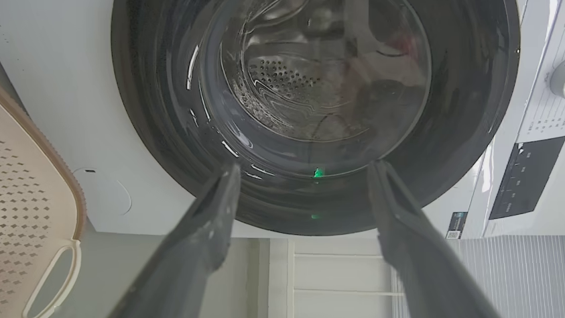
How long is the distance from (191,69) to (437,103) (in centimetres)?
33.3

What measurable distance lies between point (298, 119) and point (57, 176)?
0.35 m

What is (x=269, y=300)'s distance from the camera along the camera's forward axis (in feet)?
6.91

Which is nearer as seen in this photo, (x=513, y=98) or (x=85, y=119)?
(x=513, y=98)

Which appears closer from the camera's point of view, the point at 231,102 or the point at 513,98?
the point at 513,98

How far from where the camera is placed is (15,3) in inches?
17.22

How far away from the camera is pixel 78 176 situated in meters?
0.60

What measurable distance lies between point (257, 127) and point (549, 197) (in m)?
0.53

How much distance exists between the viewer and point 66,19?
0.44 meters

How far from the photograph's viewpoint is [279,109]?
53.1 centimetres

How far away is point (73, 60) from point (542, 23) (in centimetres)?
61.4

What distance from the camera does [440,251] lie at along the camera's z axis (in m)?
0.07

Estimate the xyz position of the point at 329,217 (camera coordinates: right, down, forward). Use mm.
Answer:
(76, 96, 534)

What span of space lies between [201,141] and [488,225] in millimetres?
508

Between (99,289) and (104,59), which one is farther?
(99,289)

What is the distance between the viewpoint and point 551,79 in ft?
1.31

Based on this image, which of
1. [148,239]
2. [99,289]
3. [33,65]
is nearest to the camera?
[33,65]

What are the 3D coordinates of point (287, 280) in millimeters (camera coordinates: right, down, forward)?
(30, 763, 2095)

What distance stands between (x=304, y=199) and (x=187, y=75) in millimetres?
255

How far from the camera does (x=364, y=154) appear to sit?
51.0 centimetres

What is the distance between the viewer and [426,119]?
0.43 m

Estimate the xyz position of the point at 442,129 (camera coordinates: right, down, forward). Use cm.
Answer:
(21.4, -3.9, 42.5)

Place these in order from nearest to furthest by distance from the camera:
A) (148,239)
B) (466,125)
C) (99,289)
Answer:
(466,125), (99,289), (148,239)
